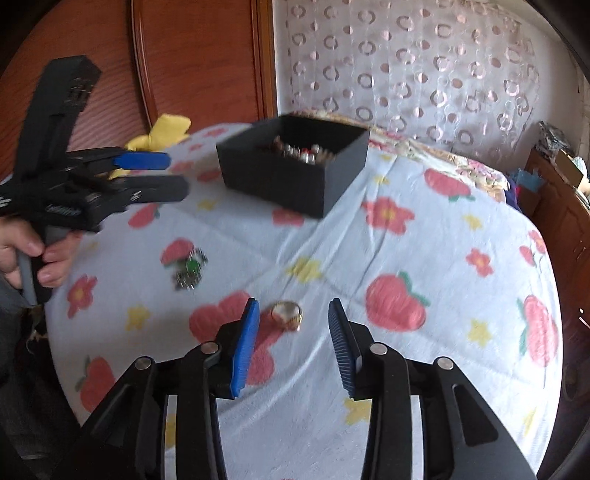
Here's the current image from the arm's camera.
[INFO] front-most of the box at (302,187), the jewelry at (287,314): The jewelry.
[INFO] breadth of the jewelry at (287,314): 2.1 cm.
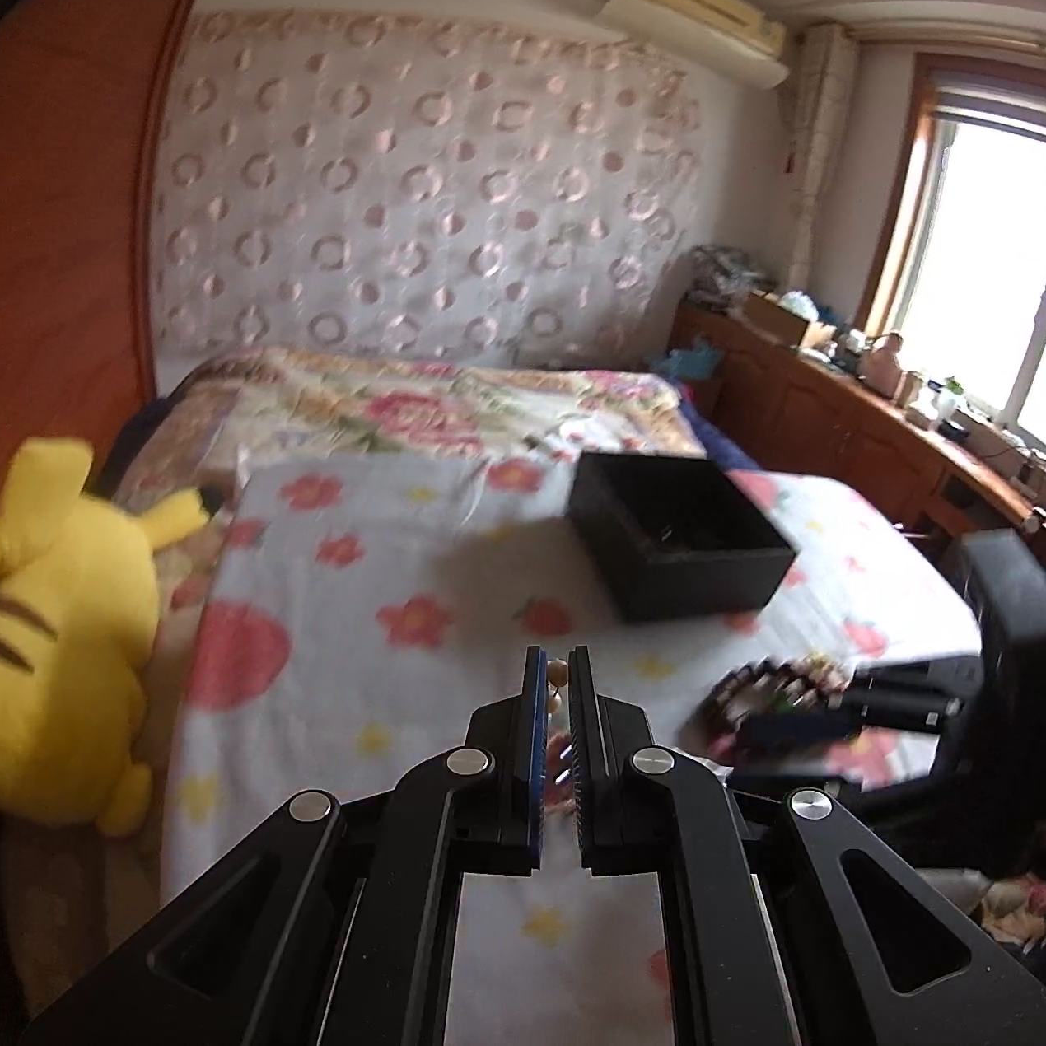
[INFO] front-most of the black box at (698,527), the strawberry-print bedspread at (383,594): The strawberry-print bedspread.
[INFO] breadth of the black box at (698,527): 15.6 cm.
